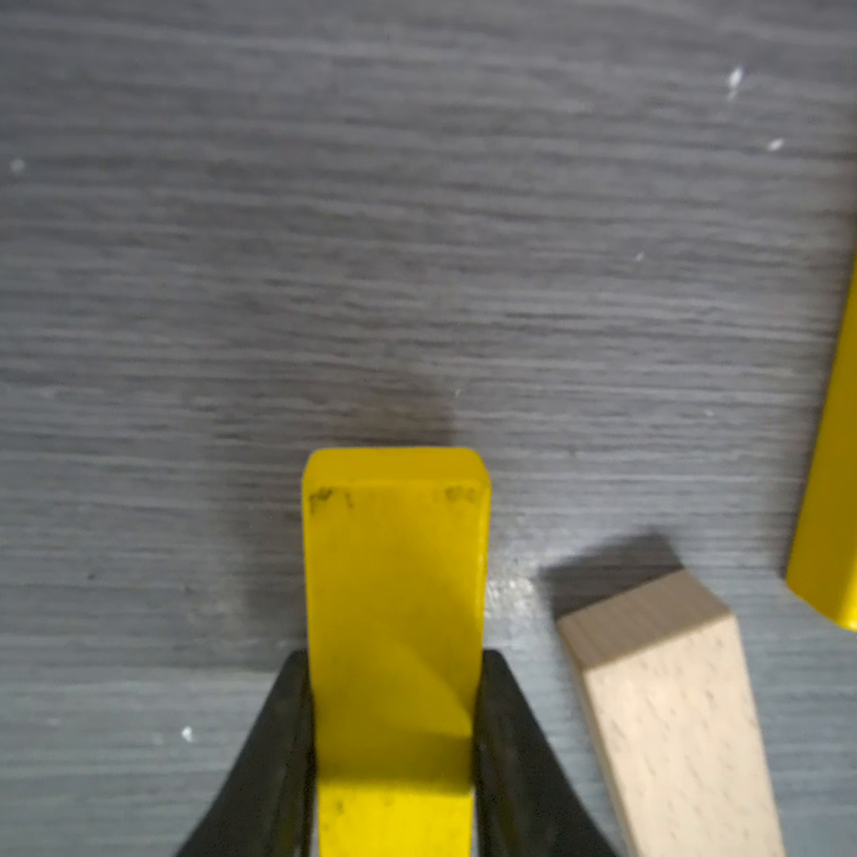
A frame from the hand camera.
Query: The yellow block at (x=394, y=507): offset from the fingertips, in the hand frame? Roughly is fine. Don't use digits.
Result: Right zero centimetres / up four centimetres / back zero centimetres.
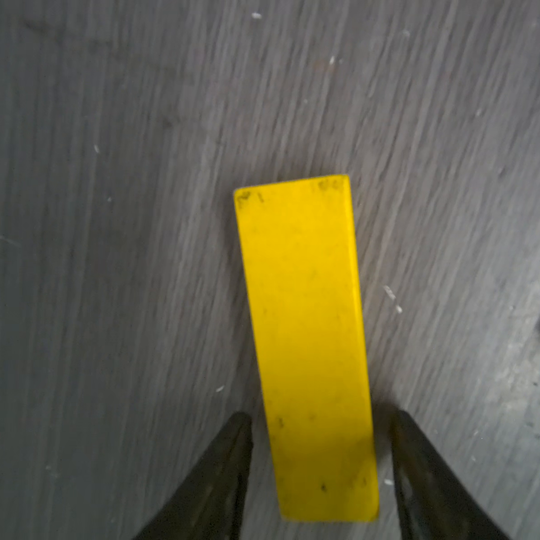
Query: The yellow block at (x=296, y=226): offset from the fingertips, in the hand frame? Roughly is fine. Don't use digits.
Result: Left zero centimetres / up six centimetres / forward one centimetre.
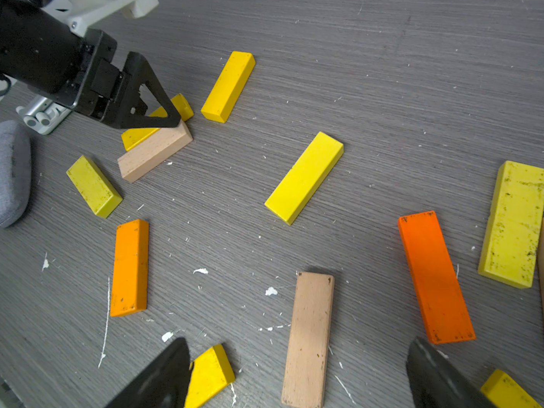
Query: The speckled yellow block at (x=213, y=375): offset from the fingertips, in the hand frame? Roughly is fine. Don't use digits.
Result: Left seven centimetres / down twelve centimetres / forward six centimetres.
